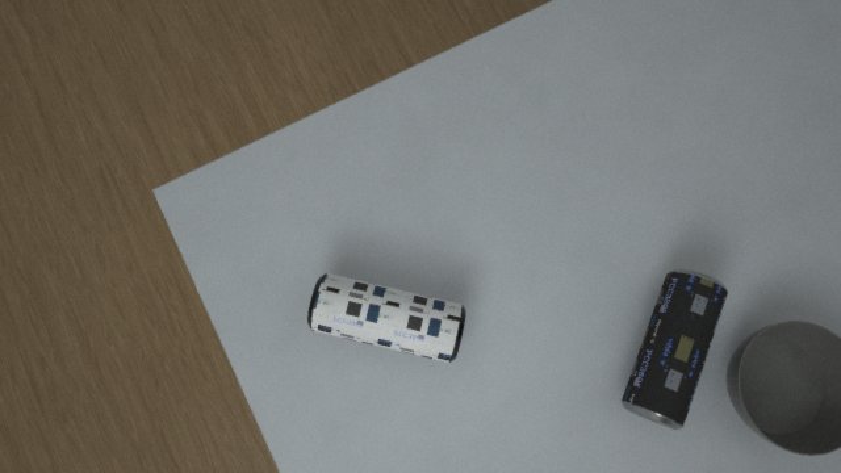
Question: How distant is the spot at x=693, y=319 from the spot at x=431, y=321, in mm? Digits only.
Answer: 225

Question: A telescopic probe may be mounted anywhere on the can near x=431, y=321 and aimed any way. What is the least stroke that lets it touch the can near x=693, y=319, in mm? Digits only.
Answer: 152

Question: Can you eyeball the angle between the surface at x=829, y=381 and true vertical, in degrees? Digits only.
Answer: 25

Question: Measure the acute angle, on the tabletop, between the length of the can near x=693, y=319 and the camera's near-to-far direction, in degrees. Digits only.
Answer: 19

